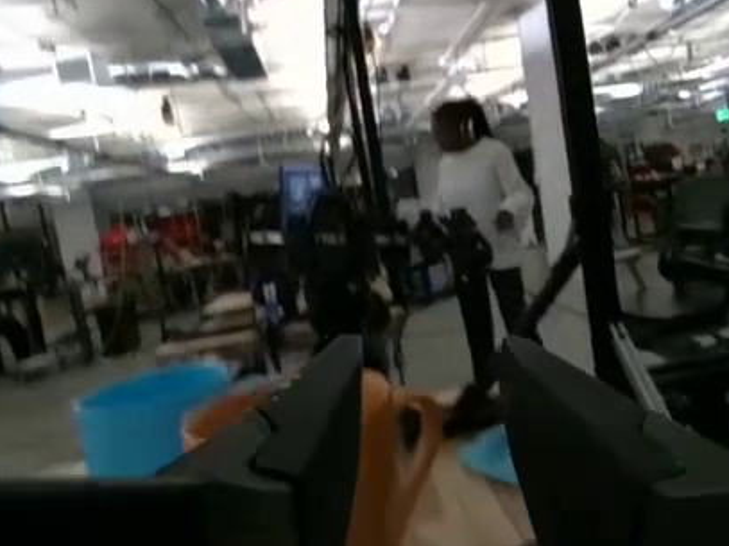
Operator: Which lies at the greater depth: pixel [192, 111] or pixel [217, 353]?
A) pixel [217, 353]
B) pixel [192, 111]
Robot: B
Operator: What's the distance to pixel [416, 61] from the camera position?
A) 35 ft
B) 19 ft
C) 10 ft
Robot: B
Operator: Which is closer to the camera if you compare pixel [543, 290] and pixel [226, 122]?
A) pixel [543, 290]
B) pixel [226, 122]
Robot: A
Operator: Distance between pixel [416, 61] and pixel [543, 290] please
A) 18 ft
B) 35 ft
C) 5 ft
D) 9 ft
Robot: A
